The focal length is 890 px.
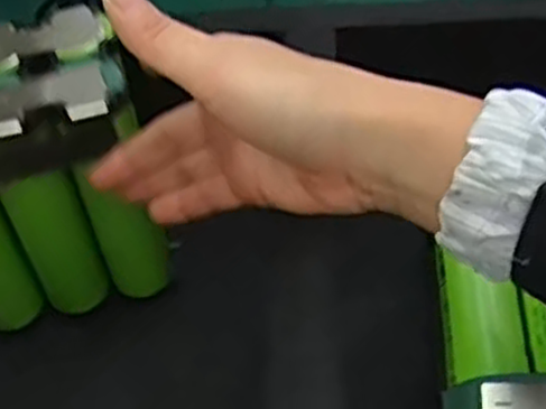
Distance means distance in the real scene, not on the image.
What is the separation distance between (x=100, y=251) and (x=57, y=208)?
3.9cm

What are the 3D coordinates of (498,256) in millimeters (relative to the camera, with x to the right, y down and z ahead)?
(70, 16, 273)

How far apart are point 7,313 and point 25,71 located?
0.136 meters

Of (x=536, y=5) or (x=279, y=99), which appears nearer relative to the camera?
(x=279, y=99)

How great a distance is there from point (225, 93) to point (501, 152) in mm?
92

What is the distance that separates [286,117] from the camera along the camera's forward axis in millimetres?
286

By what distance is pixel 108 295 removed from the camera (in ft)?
1.521

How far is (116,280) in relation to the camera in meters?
0.456

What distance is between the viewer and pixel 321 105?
28.0 cm

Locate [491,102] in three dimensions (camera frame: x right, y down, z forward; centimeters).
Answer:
(6.6, -3.1, 26.7)

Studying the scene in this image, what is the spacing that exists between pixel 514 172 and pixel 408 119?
0.120 ft

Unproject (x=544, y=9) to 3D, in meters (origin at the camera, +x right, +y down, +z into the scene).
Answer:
(0.130, -0.094, 0.426)

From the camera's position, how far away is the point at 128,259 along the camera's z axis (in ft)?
1.457

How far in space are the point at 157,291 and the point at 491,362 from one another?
18.6cm

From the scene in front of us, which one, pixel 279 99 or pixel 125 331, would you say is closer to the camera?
pixel 279 99

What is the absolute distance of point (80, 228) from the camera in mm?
425

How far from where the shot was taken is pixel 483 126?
0.862 feet

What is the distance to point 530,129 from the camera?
0.259 meters

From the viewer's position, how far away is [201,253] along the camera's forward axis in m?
0.482
